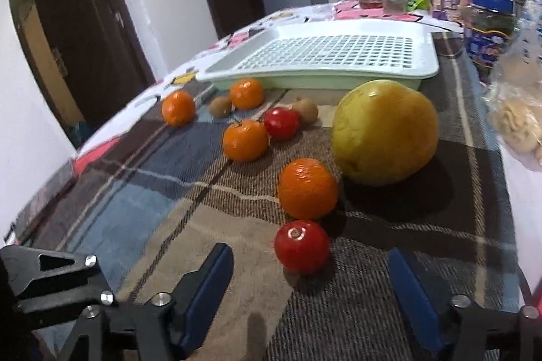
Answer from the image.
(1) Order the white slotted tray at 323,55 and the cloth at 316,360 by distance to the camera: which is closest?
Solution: cloth
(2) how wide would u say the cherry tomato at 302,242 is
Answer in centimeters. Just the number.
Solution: 2.8
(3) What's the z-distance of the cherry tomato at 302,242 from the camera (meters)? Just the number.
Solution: 0.127
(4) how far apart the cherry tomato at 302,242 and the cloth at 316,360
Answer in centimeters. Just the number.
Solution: 6.0
